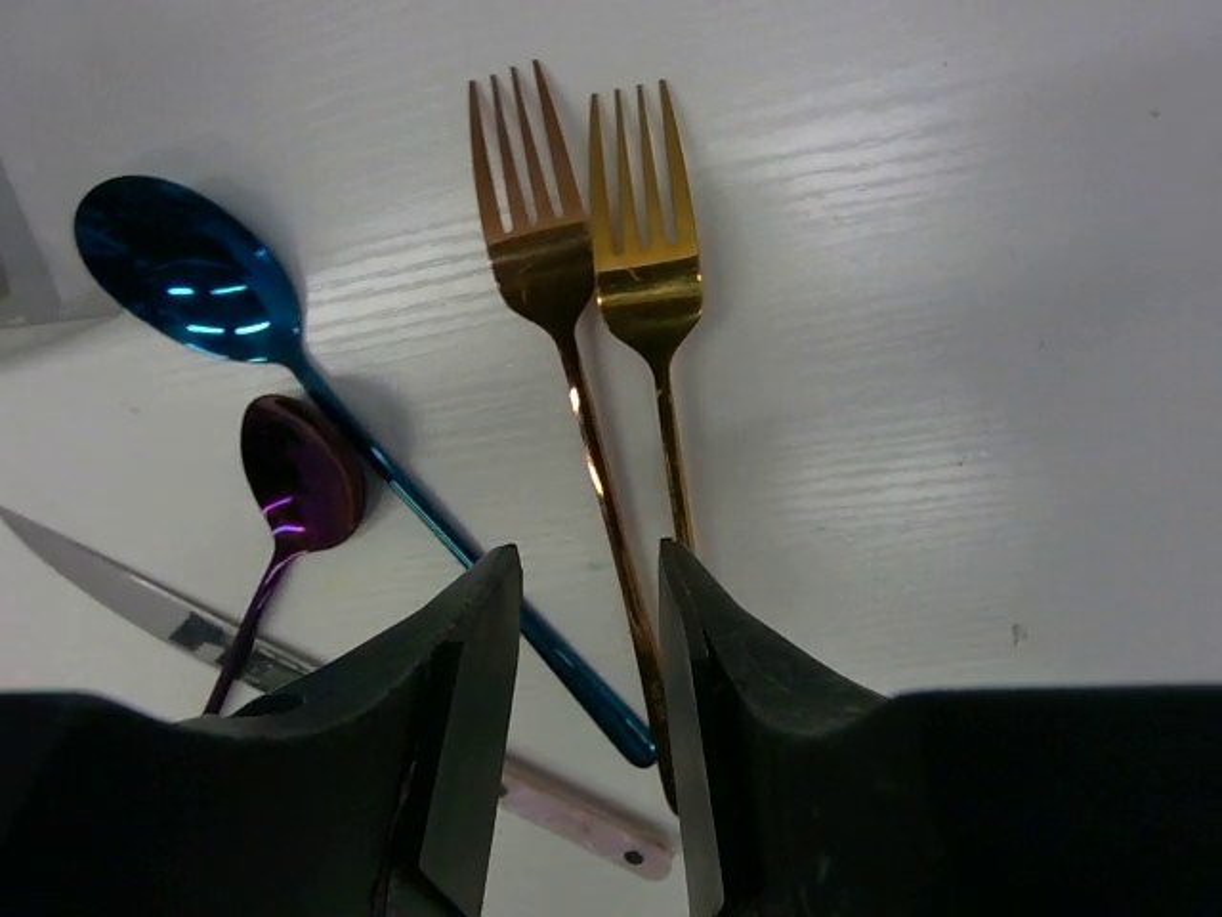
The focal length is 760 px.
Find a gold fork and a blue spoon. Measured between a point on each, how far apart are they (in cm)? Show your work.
Gold fork: at (646, 277), depth ~ 17.2 cm
Blue spoon: at (163, 249), depth ~ 17.9 cm
Gap across the image ~ 11.6 cm
Depth gap = 17.9 - 17.2 = 0.7 cm
Distance = sqrt(gap across the image**2 + depth gap**2) = sqrt(11.6**2 + 0.7**2) = 11.6 cm
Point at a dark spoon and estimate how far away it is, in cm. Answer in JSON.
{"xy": [302, 472], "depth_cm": 19.7}
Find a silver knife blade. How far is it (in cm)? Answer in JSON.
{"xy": [180, 621], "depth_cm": 23.5}
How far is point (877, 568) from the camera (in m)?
0.203
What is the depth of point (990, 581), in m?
0.201
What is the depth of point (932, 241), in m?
0.178
